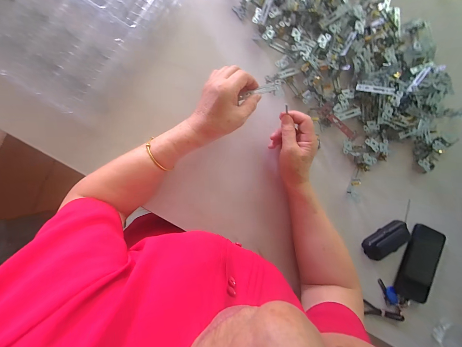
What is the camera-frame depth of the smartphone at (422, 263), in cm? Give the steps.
Edge pixels: (430, 227), (405, 299)
Actual size parallel to the image plane: about 17.2 cm
Size in the image = sqrt((430 - 405)^2 + (299 - 227)^2) = 76 px
Focal length: about 210 px
Distance from the camera = focal length * actual size / size in the image = 210 * 17.2 / 76 = 47.5 cm
